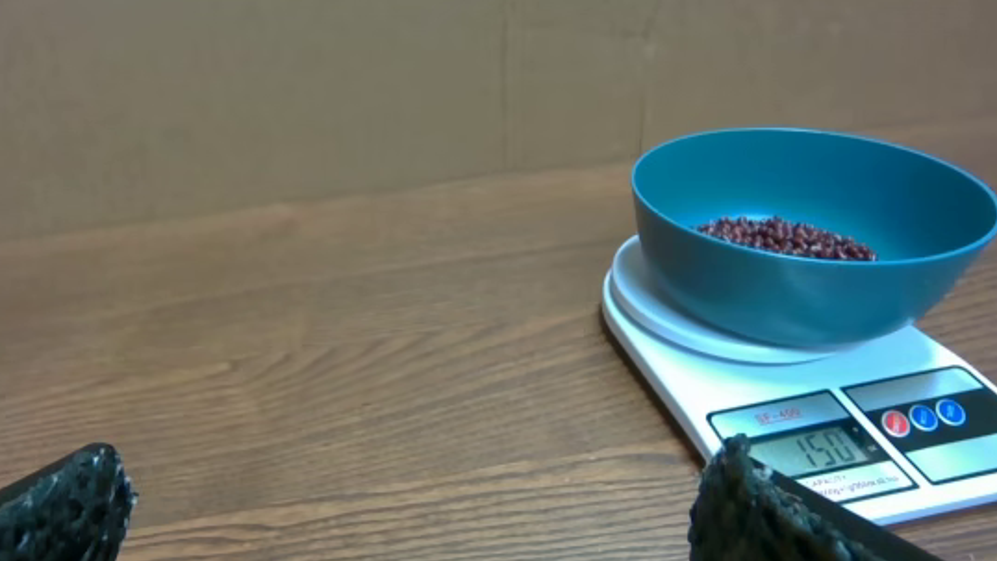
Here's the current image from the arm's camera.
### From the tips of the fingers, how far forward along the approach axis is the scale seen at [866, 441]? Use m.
0.138 m ahead.

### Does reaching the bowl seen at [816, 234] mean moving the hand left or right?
Right for the bowl seen at [816, 234].

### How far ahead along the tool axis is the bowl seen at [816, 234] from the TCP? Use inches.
About 10.4 in.

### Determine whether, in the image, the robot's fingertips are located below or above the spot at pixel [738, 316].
The robot's fingertips appear below the spot at pixel [738, 316] in the image.

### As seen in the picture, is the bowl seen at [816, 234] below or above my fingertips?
In the picture, the bowl seen at [816, 234] is above the fingertips.

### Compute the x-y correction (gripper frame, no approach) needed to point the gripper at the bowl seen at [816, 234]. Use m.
The in-plane displacement from the gripper axis to the bowl seen at [816, 234] amounts to 0.238 m to the right and 0.069 m down.

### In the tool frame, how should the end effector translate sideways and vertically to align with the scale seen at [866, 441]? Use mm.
It's 202 mm to the right and 119 mm down in the gripper's frame.

